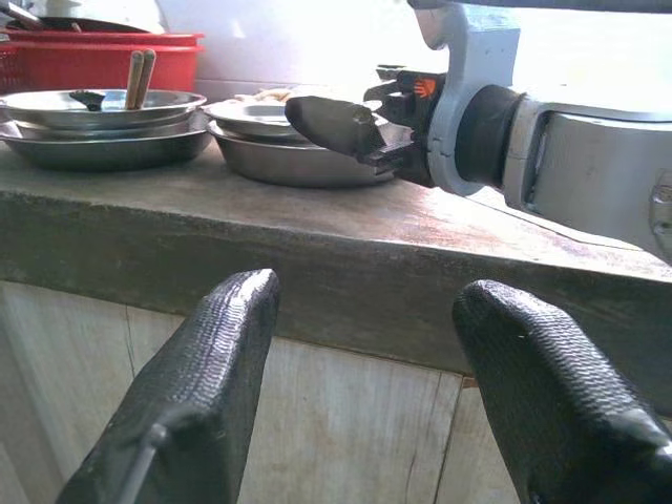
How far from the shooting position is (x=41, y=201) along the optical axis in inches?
11.23

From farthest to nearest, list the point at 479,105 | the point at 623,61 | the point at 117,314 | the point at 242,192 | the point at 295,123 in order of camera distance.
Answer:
the point at 623,61
the point at 117,314
the point at 242,192
the point at 295,123
the point at 479,105

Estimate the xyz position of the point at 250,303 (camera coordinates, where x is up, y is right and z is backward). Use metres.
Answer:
(-0.010, -0.017, -0.080)

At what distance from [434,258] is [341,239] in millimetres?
51

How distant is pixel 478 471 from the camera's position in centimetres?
31.2

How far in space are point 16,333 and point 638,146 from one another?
1.583 ft

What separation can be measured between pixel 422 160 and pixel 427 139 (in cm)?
1.6

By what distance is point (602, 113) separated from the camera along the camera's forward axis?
0.151 metres

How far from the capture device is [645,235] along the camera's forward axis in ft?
0.496

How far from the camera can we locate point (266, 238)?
250mm

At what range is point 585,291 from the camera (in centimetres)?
21.4

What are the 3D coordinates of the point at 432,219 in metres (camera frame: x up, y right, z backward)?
(0.017, 0.057, -0.267)

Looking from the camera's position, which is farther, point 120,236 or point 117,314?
point 117,314

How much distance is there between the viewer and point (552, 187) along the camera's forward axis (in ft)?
0.560

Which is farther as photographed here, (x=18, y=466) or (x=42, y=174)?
(x=18, y=466)

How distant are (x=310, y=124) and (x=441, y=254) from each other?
0.357 feet

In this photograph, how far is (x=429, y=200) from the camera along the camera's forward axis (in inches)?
12.04

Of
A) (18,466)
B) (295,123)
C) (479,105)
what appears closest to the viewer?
(479,105)

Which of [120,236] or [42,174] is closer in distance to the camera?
[120,236]

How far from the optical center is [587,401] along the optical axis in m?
0.059

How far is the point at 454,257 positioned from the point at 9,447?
49.5cm

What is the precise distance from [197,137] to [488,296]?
0.326 m

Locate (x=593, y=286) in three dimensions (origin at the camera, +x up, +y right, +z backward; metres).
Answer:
(-0.019, 0.125, -0.212)
